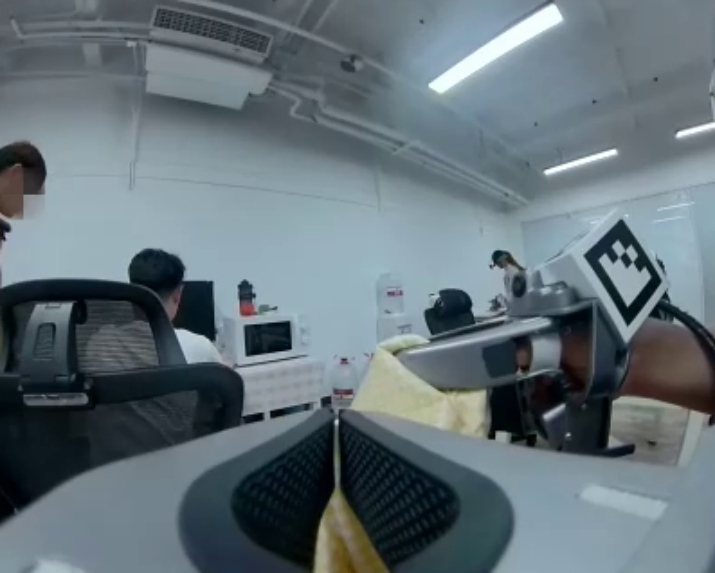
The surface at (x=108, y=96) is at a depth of 1.5 m.
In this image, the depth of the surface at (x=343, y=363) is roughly 2.6 m.
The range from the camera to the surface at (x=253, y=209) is 2.4 m.
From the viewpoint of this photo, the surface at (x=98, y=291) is 0.3 m away.
